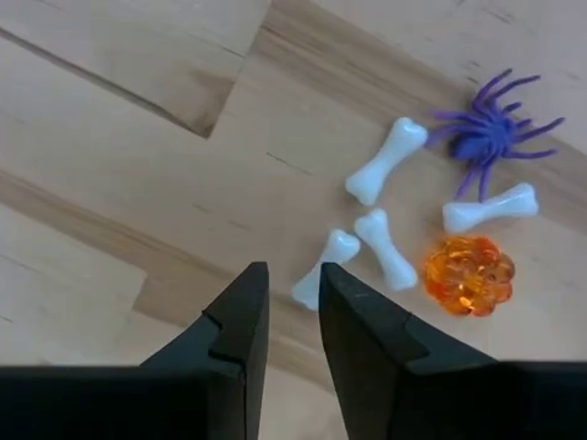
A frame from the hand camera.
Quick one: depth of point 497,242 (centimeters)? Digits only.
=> 11.9
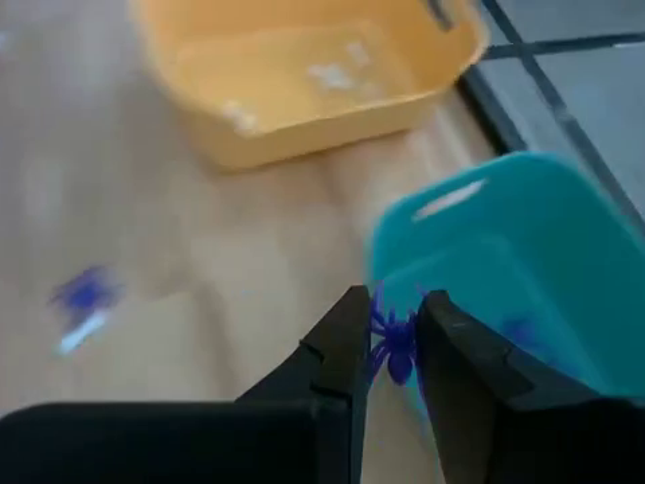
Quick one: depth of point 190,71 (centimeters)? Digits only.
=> 32.4
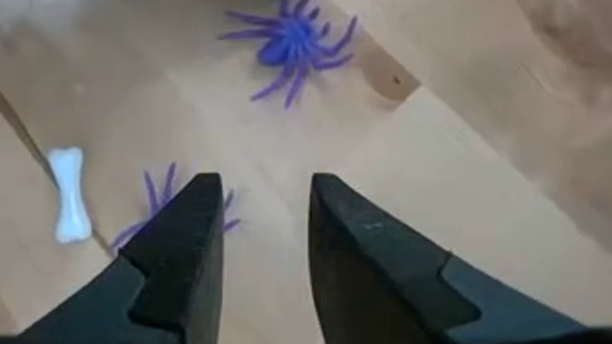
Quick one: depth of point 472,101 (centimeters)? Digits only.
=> 14.9
